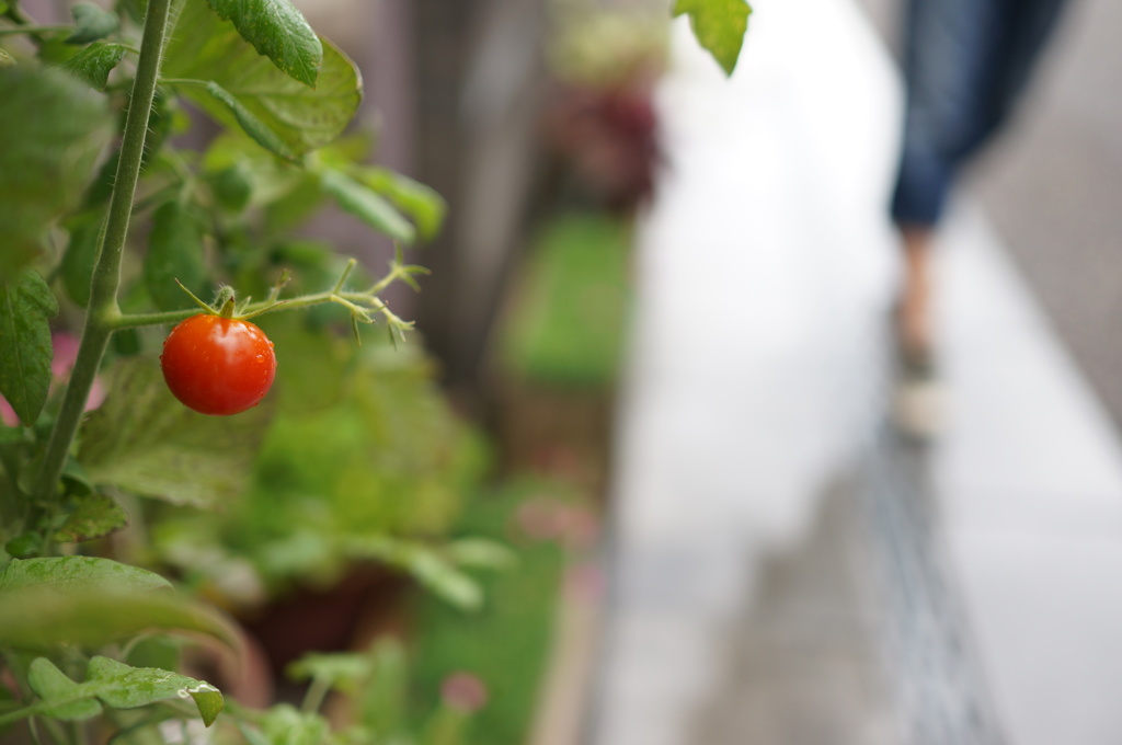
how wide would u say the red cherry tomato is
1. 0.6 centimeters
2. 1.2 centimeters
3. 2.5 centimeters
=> 3
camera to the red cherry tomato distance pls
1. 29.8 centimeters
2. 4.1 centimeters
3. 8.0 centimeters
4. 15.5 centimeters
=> 1
